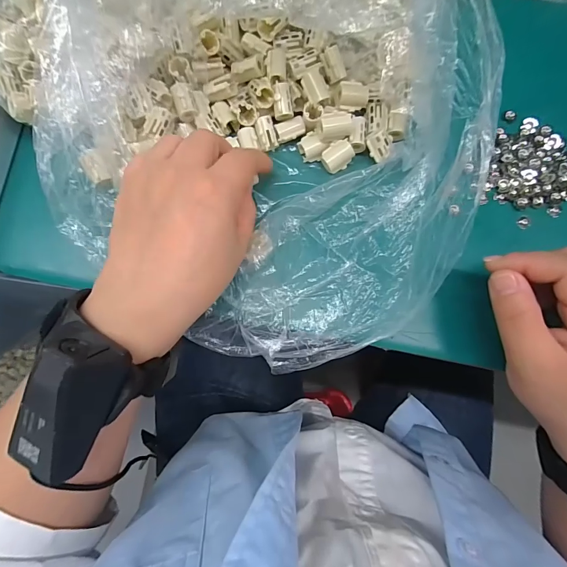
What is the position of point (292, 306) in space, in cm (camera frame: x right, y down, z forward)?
(0.6, 1.6, 24.5)

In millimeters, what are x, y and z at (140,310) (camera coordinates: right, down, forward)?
(-75, 14, 185)

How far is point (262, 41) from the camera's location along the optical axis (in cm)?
24.7

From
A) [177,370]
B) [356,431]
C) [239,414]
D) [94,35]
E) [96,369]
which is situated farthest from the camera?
[177,370]

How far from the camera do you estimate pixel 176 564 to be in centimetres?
17.2

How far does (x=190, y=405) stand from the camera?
16.72 inches

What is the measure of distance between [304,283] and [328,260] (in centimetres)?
2.5

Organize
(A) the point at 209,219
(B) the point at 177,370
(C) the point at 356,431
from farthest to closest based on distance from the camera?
(B) the point at 177,370
(C) the point at 356,431
(A) the point at 209,219

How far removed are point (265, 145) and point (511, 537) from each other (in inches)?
11.46

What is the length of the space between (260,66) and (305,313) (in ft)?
0.586

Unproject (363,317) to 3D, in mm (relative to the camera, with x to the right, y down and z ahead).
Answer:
(54, 23, 237)

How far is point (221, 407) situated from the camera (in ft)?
1.397

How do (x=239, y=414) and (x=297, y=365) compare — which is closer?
(x=297, y=365)

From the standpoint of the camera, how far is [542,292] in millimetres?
202

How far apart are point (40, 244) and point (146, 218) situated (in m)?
0.164

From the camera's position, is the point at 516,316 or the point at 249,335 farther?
the point at 249,335

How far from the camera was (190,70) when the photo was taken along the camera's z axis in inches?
9.56

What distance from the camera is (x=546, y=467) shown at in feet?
0.769

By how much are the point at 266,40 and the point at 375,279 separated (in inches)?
7.35

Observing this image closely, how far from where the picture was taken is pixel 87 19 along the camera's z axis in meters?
0.218

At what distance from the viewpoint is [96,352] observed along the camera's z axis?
145 millimetres

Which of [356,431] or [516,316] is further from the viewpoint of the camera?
[356,431]

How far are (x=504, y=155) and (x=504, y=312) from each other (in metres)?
0.134
